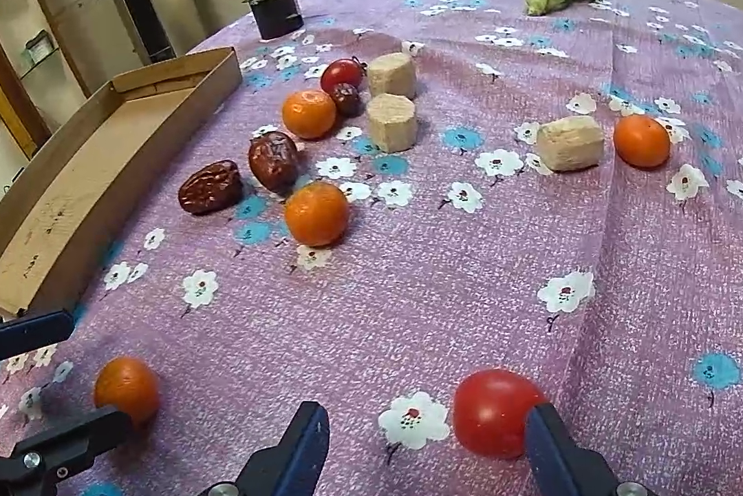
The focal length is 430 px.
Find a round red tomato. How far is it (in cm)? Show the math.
Position in the image: (492, 400)
Edge pixels: (476, 452), (511, 372)
Apparent size = sqrt((511 - 476)^2 + (452 - 372)^2) = 87 px
Actual size: about 2.9 cm
Distance = focal length * actual size / apparent size = 430 * 2.9 / 87 = 14.3 cm
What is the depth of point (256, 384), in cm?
17.0
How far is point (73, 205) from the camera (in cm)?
27.1
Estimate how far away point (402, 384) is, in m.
0.162
